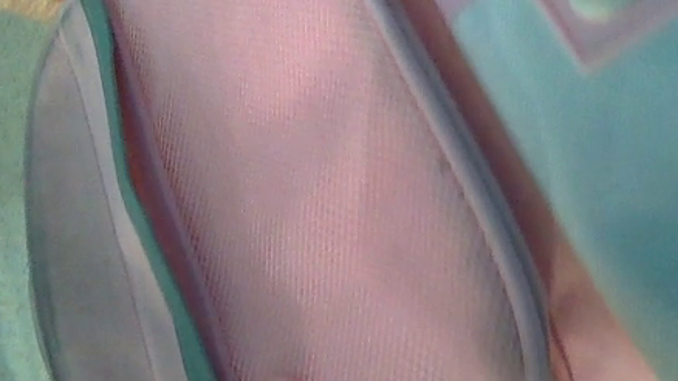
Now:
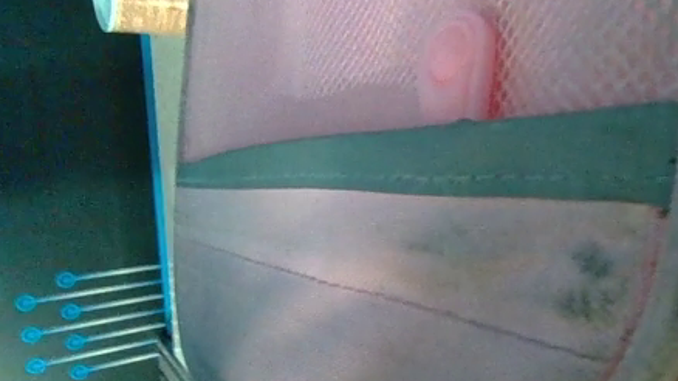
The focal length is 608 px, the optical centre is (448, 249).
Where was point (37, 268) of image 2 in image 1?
out of view
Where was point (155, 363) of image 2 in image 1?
out of view
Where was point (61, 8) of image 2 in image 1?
out of view
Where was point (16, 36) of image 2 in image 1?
out of view
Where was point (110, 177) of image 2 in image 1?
out of view
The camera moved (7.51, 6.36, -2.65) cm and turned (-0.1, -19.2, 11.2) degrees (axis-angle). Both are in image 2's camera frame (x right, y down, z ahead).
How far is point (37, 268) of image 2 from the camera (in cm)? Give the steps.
Same point in image 1: out of view, so can't triangulate
Depth by eye ≈ 62.9 cm
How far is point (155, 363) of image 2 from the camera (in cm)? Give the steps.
Same point in image 1: out of view, so can't triangulate
Depth by eye ≈ 73.3 cm
